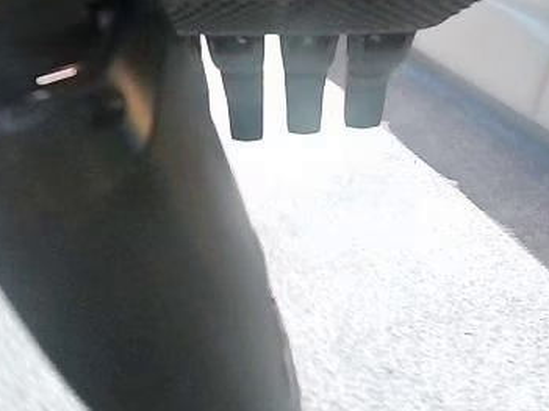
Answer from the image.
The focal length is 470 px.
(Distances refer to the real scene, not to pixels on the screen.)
dist the spot at (191, 263) to the spot at (24, 39): 4cm
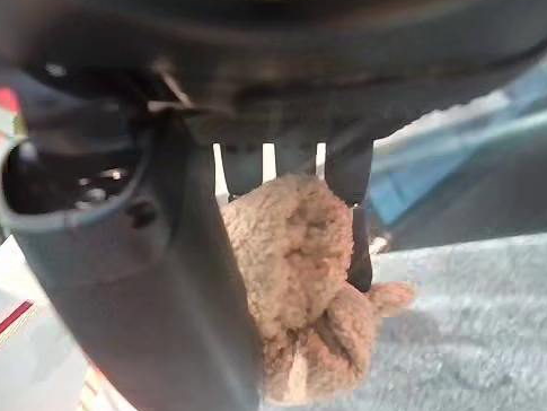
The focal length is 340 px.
dist the spot at (183, 396) to the spot at (350, 133): 7cm
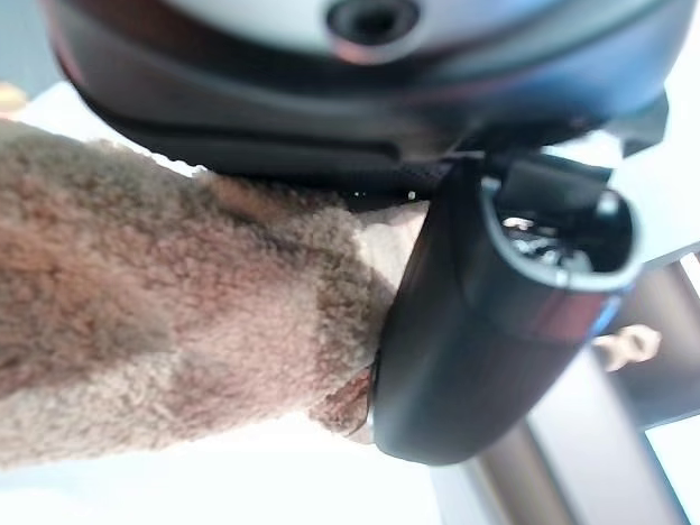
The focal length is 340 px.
dist the spot at (61, 343) to the spot at (92, 160): 4cm
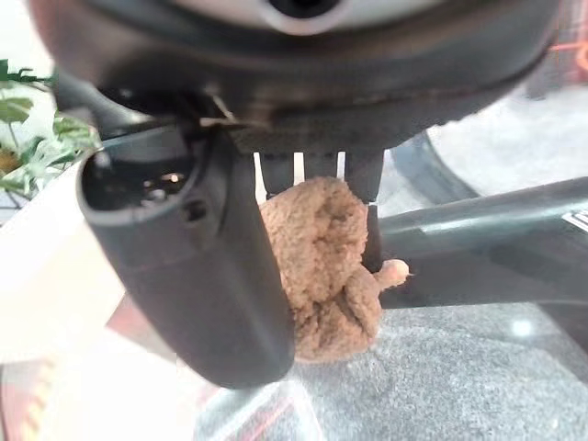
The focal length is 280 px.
dist the spot at (420, 392) to the spot at (422, 355): 6cm
